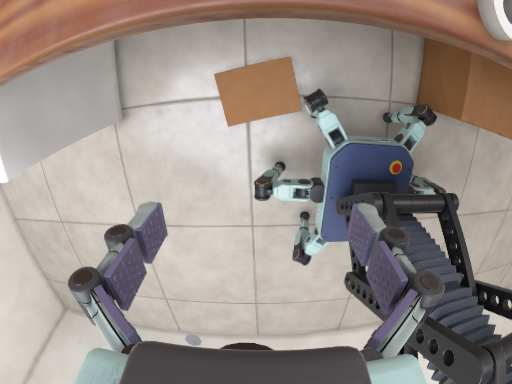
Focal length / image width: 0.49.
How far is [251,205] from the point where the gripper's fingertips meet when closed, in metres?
1.013

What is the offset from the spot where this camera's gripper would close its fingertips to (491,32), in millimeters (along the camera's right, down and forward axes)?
(256, -189, 7)

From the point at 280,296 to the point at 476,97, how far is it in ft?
4.660

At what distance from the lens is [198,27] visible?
80.4 centimetres

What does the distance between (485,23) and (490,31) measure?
1.1 cm

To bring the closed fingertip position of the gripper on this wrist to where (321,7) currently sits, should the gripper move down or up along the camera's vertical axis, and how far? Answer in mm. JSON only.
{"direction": "up", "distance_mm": 172}

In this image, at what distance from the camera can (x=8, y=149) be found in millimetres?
391

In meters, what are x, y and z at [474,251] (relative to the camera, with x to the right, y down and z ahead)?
(1.585, 0.431, 1.305)

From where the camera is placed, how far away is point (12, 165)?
408mm

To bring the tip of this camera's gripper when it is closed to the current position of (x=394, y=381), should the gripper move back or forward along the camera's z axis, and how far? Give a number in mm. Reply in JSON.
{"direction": "back", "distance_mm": 104}

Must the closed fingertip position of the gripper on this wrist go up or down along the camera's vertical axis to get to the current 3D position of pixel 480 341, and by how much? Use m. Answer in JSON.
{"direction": "down", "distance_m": 0.228}

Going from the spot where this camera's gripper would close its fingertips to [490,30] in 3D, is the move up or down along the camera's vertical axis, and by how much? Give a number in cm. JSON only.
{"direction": "up", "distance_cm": 19.0}

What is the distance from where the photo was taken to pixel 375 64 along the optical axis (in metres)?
0.847

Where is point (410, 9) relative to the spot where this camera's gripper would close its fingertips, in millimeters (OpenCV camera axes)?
(141, -182, 17)

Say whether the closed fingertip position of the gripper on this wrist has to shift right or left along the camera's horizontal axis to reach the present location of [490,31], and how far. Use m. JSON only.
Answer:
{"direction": "right", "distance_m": 0.254}

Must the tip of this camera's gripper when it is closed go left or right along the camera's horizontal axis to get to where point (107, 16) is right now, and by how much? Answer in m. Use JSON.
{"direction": "left", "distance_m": 0.138}

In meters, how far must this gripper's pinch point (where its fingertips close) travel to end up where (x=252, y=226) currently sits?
1.076

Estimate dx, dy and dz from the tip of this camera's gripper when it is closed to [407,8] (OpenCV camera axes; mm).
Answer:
(137, -182, 17)

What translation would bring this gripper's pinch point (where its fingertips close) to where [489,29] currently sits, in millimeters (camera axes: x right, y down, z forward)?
(252, -191, 6)
